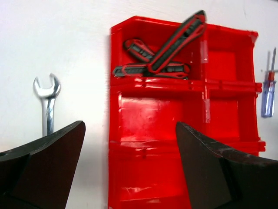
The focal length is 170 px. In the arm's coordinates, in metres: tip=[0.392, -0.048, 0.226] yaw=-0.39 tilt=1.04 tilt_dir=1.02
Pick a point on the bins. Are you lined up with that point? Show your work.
Bins: pixel (151, 85)
Spot straight below the gripper: (107, 127)
Offset right in the picture ≈ 0.067 m
Offset up in the picture ≈ 0.073 m
Picture right, in the arm's axes = (cos(yaw), sin(yaw)) = (cos(-0.39), sin(-0.39)) = (0.925, -0.380)
Picture up, in the arm's axes = (-sin(yaw), cos(yaw)) = (0.380, 0.925)
Move = offset right × picture right + offset up × picture up = 0.067 × (0.925, -0.380) + 0.073 × (0.380, 0.925) = (0.090, 0.042) m
Goal = tip + move = (0.392, -0.048) + (0.090, 0.042) = (0.482, -0.006) m
Distance to move = √(0.090² + 0.042²) = 0.099 m
Lined up (within 0.02 m)? 0.099 ≥ 0.02, so no
